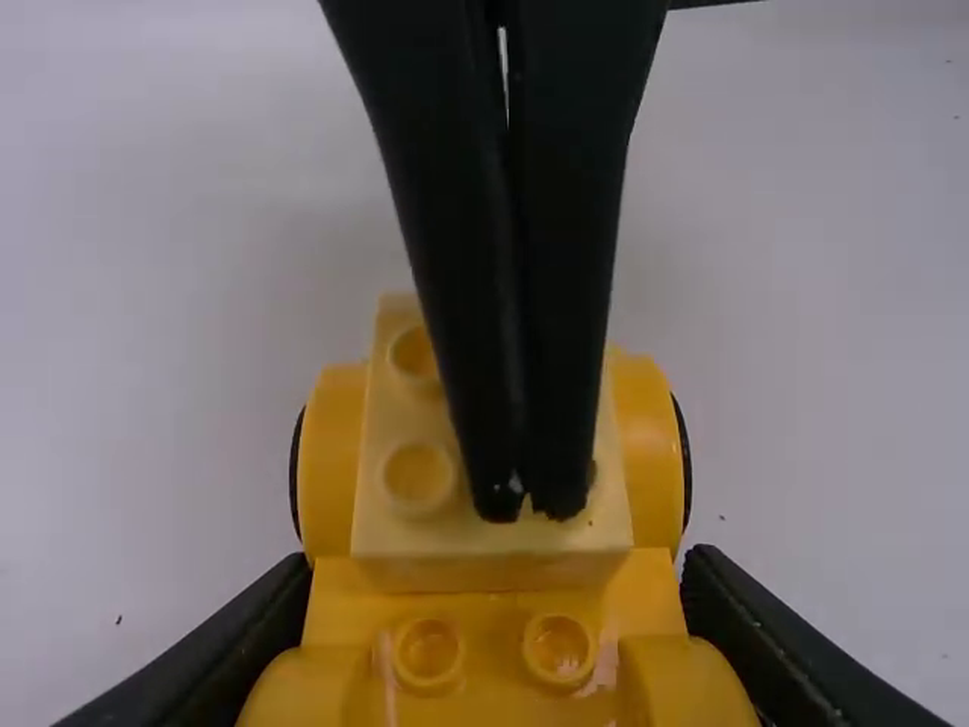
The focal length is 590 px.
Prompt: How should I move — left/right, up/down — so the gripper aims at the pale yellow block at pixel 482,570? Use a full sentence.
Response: Aligning the claw with the pale yellow block at pixel 482,570 in the gripper frame takes 2 mm to the left and 20 mm up.

